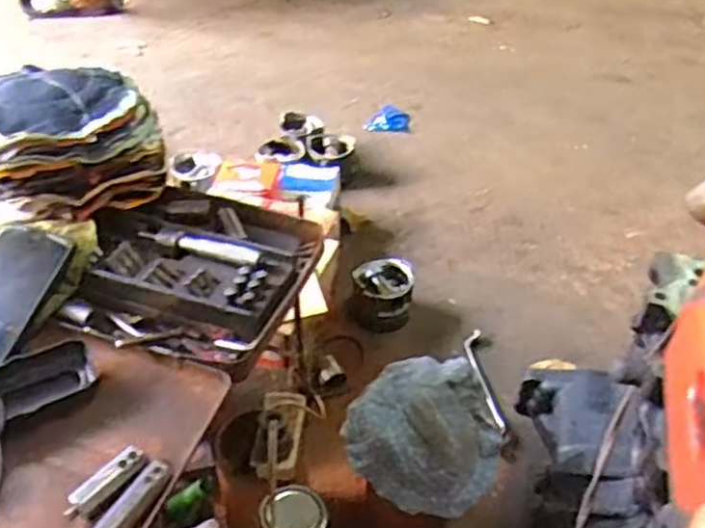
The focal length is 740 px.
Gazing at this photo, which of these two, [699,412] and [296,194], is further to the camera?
[296,194]

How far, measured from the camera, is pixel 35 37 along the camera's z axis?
203.0 centimetres

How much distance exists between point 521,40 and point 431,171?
756mm

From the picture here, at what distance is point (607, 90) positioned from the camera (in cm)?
195.8

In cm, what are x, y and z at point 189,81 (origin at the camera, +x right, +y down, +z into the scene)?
(-37.6, -42.1, 169.4)

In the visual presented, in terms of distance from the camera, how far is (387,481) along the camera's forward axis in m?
0.759

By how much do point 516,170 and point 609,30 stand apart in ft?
2.826

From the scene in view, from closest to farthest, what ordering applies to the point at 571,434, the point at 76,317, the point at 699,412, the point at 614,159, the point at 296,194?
the point at 699,412 → the point at 76,317 → the point at 571,434 → the point at 296,194 → the point at 614,159

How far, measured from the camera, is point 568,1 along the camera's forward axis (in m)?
2.201

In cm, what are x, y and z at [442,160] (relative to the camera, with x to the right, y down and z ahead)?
(18.6, -21.5, 154.2)

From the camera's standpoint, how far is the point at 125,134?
2.267 ft

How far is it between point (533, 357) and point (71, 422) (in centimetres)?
78.0

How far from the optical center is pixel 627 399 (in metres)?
0.760

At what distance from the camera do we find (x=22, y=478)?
21.01 inches

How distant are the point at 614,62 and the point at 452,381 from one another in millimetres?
1582

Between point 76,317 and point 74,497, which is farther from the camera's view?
point 76,317

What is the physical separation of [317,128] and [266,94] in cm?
27.2

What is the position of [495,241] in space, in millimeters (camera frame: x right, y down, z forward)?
(259, -41, 1352)

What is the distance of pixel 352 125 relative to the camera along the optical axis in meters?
1.681

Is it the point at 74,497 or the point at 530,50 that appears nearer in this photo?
the point at 74,497

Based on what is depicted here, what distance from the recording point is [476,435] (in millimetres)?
765

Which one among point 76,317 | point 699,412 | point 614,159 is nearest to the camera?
point 699,412

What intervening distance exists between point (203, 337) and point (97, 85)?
27.7cm
